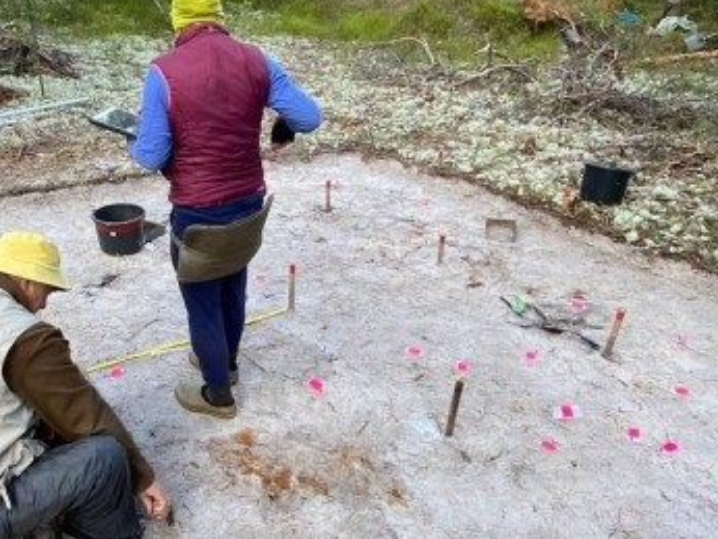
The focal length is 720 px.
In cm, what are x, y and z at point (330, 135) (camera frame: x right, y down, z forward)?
(-34, -142, 757)

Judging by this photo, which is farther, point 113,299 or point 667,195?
point 667,195

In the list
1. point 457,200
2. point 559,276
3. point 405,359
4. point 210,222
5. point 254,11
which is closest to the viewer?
point 210,222

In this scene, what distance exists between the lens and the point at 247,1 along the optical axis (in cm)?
1455

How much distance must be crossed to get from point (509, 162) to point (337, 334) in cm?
349

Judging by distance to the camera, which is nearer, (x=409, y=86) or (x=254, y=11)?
(x=409, y=86)

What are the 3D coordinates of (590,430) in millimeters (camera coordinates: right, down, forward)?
(1064, 762, 3729)

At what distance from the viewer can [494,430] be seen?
3626mm

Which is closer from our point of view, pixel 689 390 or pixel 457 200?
pixel 689 390

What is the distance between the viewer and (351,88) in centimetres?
957

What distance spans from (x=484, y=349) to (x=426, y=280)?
33.0 inches

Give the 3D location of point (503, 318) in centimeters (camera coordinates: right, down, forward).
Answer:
(83, 29, 462)

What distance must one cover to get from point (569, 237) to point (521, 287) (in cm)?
102

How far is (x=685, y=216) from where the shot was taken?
20.1 ft

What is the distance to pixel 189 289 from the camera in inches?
121

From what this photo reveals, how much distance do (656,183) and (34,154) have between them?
5.65 meters

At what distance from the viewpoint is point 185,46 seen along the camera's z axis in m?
2.72

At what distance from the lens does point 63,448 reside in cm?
229

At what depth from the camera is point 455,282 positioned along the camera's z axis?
4.98 meters

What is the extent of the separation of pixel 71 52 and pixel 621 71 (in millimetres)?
7772

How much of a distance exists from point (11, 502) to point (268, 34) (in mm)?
11777

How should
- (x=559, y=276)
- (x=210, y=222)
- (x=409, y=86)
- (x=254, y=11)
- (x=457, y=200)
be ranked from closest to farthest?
(x=210, y=222) < (x=559, y=276) < (x=457, y=200) < (x=409, y=86) < (x=254, y=11)

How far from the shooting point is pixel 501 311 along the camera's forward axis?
4.68m
